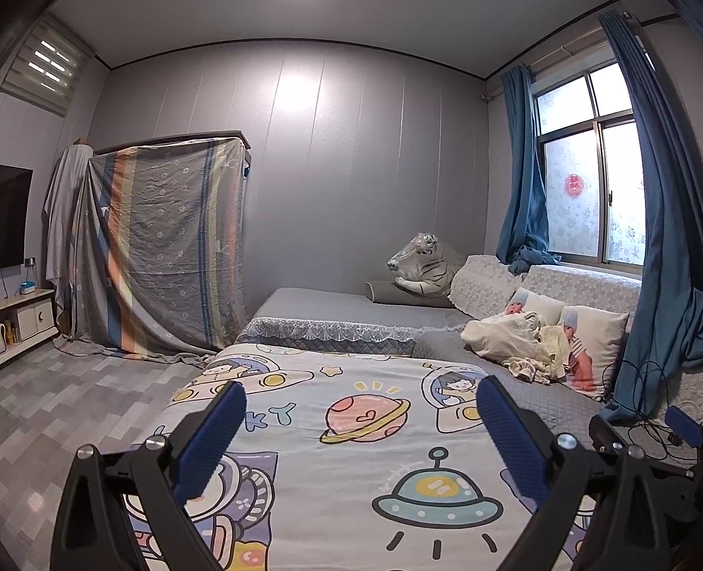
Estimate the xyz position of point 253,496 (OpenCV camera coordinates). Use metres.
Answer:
(-0.124, 0.258, 0.270)

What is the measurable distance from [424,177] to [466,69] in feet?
4.96

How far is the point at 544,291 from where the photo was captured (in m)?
1.42

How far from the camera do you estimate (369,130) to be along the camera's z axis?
2357mm

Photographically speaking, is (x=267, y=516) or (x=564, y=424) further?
(x=564, y=424)

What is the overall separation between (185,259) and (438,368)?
1814 millimetres

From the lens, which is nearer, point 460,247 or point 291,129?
point 291,129

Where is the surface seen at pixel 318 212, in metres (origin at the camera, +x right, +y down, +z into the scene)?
(-0.280, -0.625, 2.408)

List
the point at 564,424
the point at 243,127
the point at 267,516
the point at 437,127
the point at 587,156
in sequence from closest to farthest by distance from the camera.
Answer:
the point at 267,516, the point at 564,424, the point at 587,156, the point at 243,127, the point at 437,127

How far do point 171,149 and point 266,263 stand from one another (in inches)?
50.20

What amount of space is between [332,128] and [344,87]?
48.9cm

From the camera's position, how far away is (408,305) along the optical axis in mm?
2264

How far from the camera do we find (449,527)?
0.761 feet

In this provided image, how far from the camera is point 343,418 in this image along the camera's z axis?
478 millimetres

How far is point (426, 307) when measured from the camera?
87.53 inches

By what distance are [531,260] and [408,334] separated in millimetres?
998

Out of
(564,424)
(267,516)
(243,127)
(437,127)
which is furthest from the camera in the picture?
(437,127)

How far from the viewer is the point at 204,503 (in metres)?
0.24

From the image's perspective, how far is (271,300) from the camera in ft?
6.32

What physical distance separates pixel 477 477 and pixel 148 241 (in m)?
2.27

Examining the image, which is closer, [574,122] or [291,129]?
[574,122]

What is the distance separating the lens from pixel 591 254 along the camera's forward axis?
1474 mm

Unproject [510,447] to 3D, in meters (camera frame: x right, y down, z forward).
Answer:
(0.055, 0.056, 0.077)
